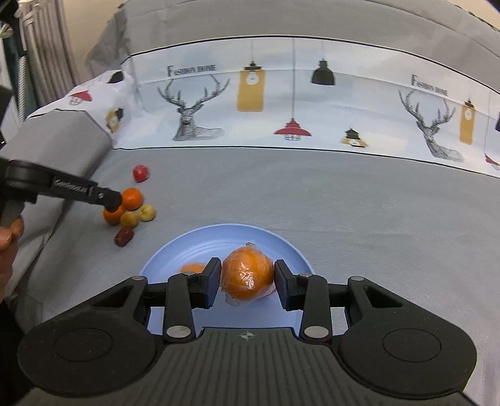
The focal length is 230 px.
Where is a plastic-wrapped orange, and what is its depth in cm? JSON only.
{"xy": [246, 274], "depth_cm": 13.6}
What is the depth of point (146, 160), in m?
0.469
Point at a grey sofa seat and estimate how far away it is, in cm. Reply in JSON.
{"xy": [343, 203], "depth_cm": 33.9}
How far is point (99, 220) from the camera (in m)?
0.347
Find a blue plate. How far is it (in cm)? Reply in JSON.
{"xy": [290, 249], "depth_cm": 26.4}
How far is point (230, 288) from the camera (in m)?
0.136
